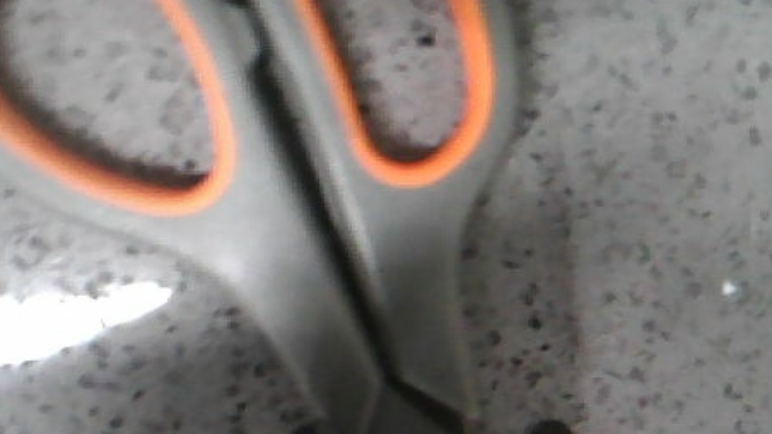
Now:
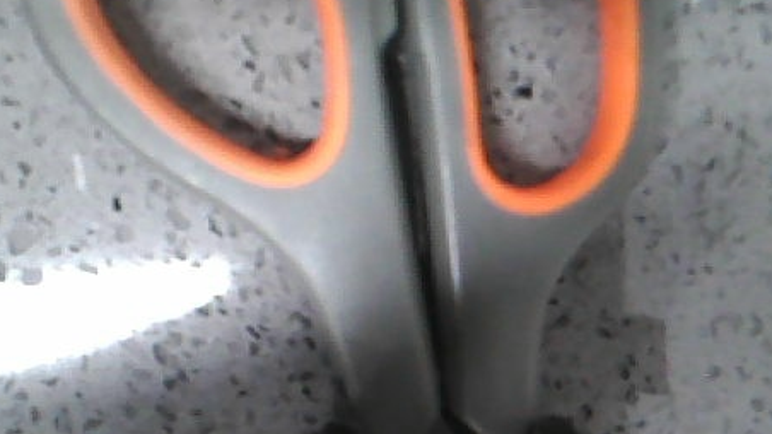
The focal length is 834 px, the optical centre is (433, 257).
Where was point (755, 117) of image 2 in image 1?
[635, 62]
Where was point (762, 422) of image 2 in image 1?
[655, 342]
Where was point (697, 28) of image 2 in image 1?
out of view
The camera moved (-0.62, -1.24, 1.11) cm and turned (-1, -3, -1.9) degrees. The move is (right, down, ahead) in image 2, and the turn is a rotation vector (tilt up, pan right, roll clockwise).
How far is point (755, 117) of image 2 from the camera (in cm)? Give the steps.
In image 1: (635, 62)
Lens distortion: small
With the camera's turn undone = (635, 62) rotated by (1, 3, 1.9) degrees = (690, 51)
Parallax in y = 51 - 117 = -66 px
Pixels from centre = 51 - 257 = -206 px
Depth = (focal length × move down - pixels from centre × move ahead) / parallax = (834 × (-1.24) - (-206) × 1.11) / (-66) = (-1034.16 - (-228.66)) / (-66) = -805.5 / (-66) = 12.2 cm
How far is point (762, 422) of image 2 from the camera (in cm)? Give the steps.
In image 1: (655, 342)
Lens distortion: small
With the camera's turn undone = (655, 342) rotated by (1, 3, 1.9) degrees = (699, 337)
Parallax in y = 337 - 422 = -85 px
Pixels from centre = 337 - 257 = 80 px
Depth = (focal length × move down - pixels from centre × move ahead) / parallax = (834 × (-1.24) - 80 × 1.11) / (-85) = (-1034.16 - 88.8) / (-85) = -1122.96 / (-85) = 13.2 cm
